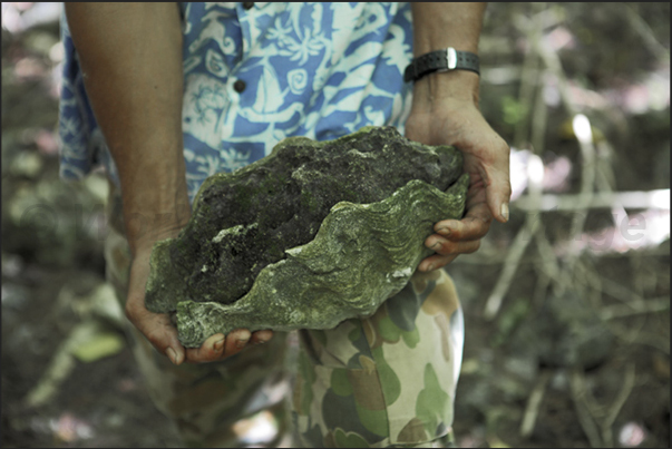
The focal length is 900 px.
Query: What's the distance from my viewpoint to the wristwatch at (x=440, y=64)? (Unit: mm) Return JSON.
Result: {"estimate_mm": 762}
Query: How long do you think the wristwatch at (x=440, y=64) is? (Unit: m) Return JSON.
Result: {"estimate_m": 0.063}
